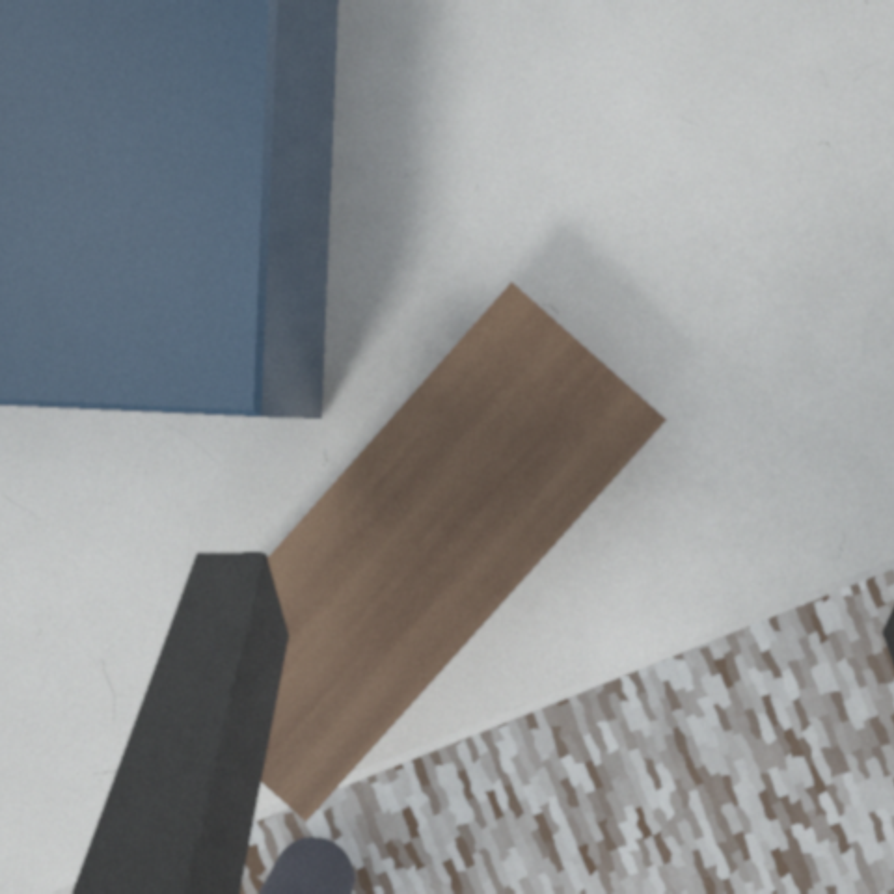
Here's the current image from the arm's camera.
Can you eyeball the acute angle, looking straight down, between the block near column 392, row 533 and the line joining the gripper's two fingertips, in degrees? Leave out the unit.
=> 48
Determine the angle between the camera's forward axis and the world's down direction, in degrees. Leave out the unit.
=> 4
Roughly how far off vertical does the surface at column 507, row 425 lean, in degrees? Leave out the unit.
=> 90
